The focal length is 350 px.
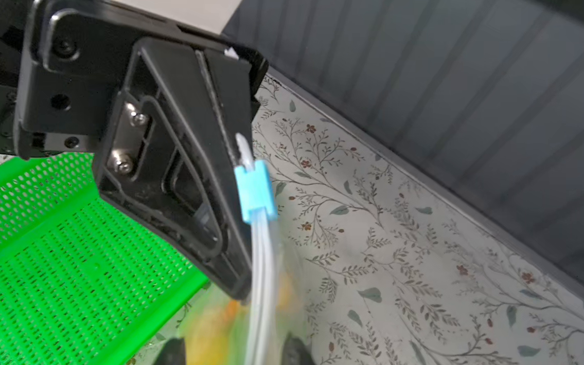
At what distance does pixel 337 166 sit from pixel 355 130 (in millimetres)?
89

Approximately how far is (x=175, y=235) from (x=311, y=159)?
0.483 meters

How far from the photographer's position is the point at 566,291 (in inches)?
21.97

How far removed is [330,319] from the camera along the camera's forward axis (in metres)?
0.463

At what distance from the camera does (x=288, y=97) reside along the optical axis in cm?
66.1

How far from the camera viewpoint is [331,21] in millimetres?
587

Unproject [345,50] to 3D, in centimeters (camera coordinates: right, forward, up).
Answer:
(8.6, 60.2, 21.2)

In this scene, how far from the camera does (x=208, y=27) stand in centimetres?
14.4

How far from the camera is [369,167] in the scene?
23.93 inches

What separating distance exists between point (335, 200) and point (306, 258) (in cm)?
10.5

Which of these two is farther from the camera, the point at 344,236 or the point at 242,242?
the point at 344,236

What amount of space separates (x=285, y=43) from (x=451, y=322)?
50.7 cm

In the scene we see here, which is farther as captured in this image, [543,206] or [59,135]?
[543,206]

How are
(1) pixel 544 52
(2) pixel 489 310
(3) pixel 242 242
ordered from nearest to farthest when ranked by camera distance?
(3) pixel 242 242 < (1) pixel 544 52 < (2) pixel 489 310

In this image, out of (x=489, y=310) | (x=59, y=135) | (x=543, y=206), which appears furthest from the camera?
(x=543, y=206)

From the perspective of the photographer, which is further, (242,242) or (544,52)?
(544,52)

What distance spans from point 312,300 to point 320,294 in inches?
0.51

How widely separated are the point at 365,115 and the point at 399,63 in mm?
119

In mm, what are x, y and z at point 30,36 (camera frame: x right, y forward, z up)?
(-85, 98, 44)

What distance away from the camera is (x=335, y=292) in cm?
48.3

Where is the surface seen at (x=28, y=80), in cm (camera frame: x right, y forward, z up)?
(-8.8, 10.1, 3.1)

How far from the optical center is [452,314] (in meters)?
0.503

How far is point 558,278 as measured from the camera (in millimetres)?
566
